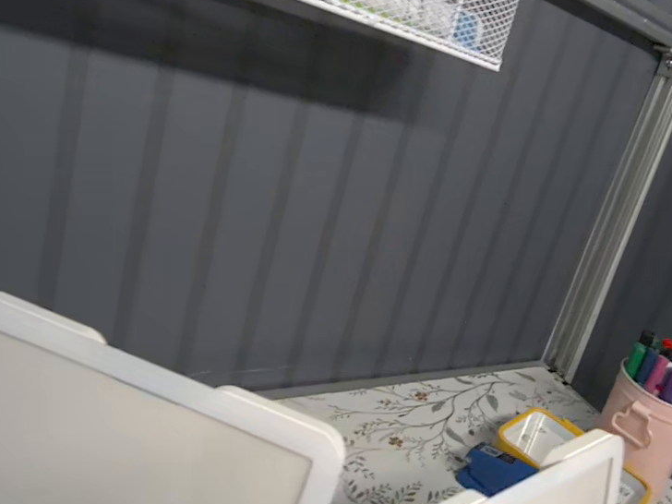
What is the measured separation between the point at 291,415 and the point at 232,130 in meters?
0.335

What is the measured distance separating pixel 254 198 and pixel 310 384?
0.737 ft

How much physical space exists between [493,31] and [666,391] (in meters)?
0.380

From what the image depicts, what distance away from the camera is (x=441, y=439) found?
0.632m

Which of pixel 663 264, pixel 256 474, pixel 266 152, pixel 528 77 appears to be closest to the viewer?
pixel 256 474

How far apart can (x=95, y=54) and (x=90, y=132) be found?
5.3cm

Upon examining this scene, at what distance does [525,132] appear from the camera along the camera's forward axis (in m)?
0.685

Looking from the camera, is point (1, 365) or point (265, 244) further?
point (265, 244)

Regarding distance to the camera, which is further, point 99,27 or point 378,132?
point 378,132

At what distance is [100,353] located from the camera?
0.265 meters

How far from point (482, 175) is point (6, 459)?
52.7 cm

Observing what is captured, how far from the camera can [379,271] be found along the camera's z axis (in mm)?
678

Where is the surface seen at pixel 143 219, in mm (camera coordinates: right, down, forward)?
(-147, -25, 544)

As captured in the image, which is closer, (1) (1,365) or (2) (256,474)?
(2) (256,474)

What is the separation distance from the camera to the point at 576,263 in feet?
2.737

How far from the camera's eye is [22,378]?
0.272 metres

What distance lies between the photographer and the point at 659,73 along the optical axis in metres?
0.737

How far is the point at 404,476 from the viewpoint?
1.872ft

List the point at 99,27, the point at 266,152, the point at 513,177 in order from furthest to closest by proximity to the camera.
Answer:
1. the point at 513,177
2. the point at 266,152
3. the point at 99,27

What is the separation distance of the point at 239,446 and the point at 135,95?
1.062 ft

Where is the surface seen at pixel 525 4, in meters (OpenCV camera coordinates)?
(0.198, -0.240, 0.611)

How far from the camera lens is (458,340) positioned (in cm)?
78.7

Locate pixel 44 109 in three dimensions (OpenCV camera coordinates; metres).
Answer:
(-0.193, -0.093, 0.480)
